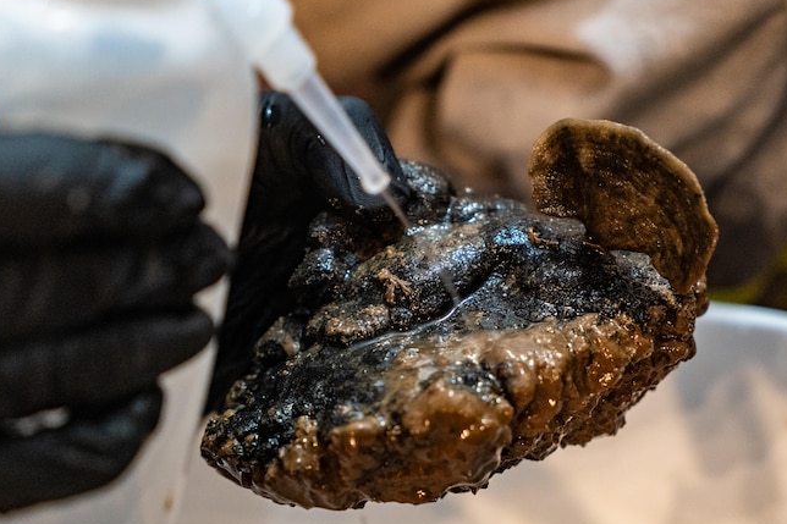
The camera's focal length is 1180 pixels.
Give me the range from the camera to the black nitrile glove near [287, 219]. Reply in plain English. It's roughly 32.4 cm from the lens.
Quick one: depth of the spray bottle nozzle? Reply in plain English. Maybe 23.2 cm.
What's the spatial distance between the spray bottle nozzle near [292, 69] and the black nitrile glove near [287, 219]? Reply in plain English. Best guess: 9.5 cm.
